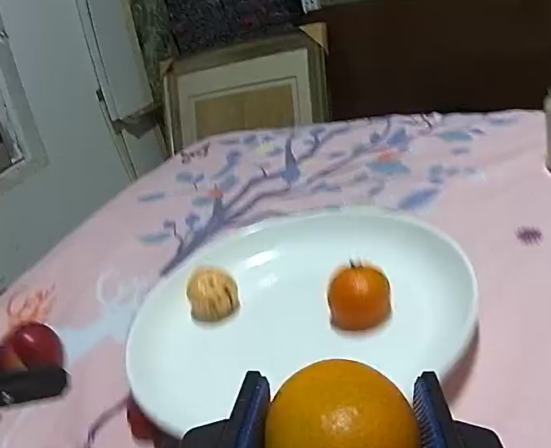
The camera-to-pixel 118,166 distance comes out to 1.7 m.
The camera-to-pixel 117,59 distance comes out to 1.7 m.
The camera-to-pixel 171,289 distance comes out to 0.4 m.
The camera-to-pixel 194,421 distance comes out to 0.3 m.
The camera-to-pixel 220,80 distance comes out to 1.6 m.
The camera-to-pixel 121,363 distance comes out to 0.4 m.
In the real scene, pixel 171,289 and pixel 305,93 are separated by 1.2 m, point to point.
